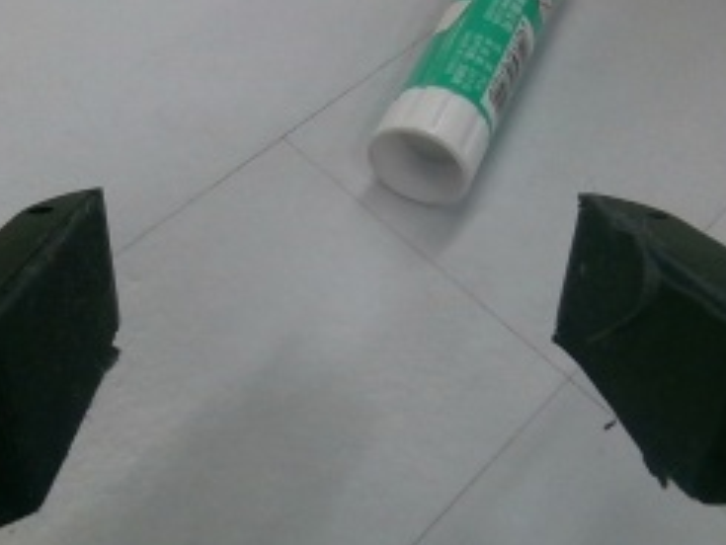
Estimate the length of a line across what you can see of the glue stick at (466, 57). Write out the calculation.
Actual size ≈ 2.5 cm
Edge pixels: (430, 39), (520, 84)
Apparent size = √((520 − 430)² + (84 − 39)²) = 101 px
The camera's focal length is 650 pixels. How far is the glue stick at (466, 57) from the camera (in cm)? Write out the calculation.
Depth = focal length × actual size ÷ apparent size = 650 × 2.5 ÷ 101 = 16.1 cm
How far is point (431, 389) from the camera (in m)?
0.138
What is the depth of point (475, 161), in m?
0.145
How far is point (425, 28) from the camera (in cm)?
18.9
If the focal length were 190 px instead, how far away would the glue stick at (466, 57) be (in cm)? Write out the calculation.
Depth = focal length × actual size ÷ apparent size = 190 × 2.5 ÷ 101 = 4.7 cm
